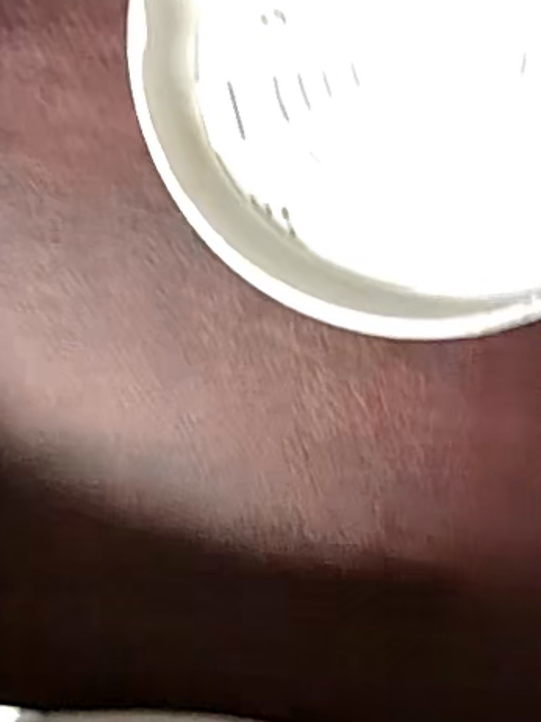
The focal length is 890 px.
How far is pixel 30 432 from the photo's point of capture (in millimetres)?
354

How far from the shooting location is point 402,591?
35.2 centimetres

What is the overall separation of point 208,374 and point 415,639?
134 millimetres

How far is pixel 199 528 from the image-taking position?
1.153 feet

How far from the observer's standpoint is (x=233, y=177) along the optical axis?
34.2cm

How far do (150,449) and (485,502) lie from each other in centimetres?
13.2

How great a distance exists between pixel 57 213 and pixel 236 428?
111 mm

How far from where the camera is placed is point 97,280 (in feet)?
1.15

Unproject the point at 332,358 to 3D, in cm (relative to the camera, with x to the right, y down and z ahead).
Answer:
(2.3, 0.0, 34.6)

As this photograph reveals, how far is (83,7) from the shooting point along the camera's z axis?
1.159 ft

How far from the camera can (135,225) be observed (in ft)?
1.14

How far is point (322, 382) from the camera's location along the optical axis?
34.7 centimetres

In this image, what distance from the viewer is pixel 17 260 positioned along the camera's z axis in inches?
13.86

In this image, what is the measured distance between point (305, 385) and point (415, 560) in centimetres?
8.1

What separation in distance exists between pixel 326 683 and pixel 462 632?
0.06m

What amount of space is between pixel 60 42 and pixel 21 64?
18 mm

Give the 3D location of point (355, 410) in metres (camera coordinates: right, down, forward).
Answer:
(0.033, 0.020, 0.347)

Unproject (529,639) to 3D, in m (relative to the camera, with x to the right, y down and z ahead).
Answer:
(0.099, 0.108, 0.346)
